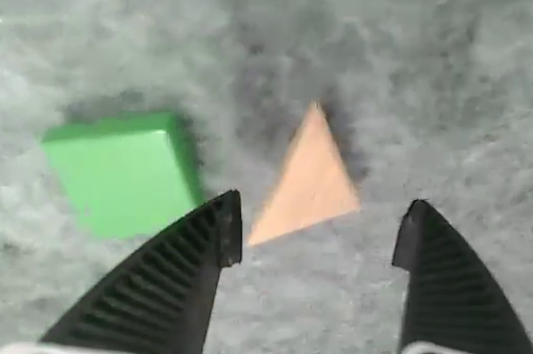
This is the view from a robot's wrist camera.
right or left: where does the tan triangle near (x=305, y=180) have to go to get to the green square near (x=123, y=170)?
Left
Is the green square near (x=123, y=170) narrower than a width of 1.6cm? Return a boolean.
False
